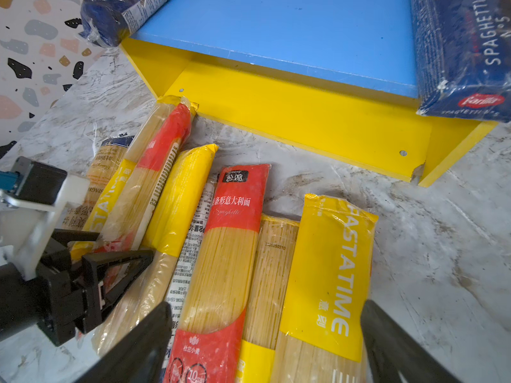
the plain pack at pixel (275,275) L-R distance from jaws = Right by 1.3 cm
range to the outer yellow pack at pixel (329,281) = 21.9 cm
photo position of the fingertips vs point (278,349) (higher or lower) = Higher
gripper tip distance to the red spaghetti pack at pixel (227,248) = 17.7 cm
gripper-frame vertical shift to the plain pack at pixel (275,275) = Down by 11.1 cm
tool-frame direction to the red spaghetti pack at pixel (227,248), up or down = Down
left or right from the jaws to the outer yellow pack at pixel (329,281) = Right
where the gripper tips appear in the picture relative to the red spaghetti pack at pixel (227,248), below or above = Below
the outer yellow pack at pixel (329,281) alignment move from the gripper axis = Right by 6.6 cm, down by 8.9 cm
